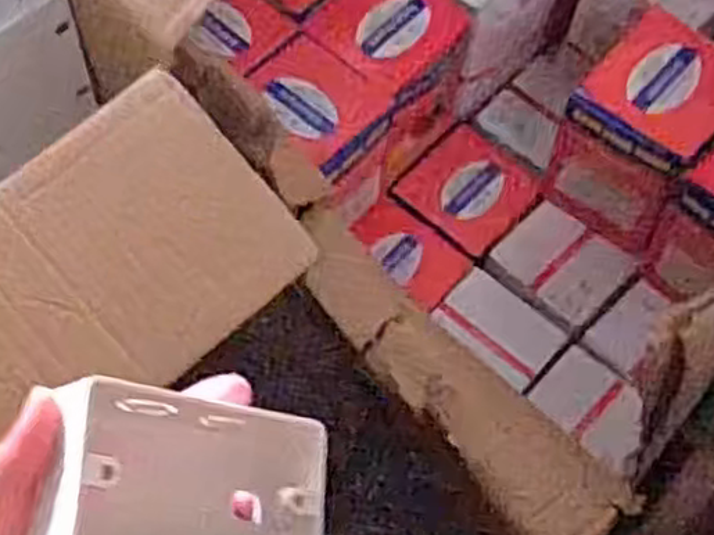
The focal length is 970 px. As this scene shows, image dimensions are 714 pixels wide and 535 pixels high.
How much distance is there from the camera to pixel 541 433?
679mm

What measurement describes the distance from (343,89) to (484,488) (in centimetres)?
43.3

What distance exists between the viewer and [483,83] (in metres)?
1.10

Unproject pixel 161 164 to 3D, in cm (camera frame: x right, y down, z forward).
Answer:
(-10.9, -5.8, 53.9)

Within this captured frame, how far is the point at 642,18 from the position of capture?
3.215ft

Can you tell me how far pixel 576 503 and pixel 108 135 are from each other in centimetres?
39.1

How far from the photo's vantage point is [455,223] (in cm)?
104.5

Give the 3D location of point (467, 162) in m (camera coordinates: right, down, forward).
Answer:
(0.120, -0.113, 1.089)

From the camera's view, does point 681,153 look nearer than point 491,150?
Yes

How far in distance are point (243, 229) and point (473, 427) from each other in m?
0.23

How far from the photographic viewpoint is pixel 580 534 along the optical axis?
2.157 ft

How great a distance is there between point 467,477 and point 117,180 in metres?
0.32

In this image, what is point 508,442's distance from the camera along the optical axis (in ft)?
2.20

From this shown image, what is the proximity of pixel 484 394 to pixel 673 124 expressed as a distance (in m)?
0.37

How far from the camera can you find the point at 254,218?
54.6 cm

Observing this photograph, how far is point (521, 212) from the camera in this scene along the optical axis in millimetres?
1060

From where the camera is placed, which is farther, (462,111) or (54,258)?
(462,111)

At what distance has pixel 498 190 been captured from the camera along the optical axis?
107.1cm

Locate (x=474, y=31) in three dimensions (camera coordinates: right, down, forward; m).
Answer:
(0.114, -0.232, 0.989)

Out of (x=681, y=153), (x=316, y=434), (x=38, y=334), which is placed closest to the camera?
(x=316, y=434)

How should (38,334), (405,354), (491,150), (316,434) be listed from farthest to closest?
(491,150)
(405,354)
(38,334)
(316,434)
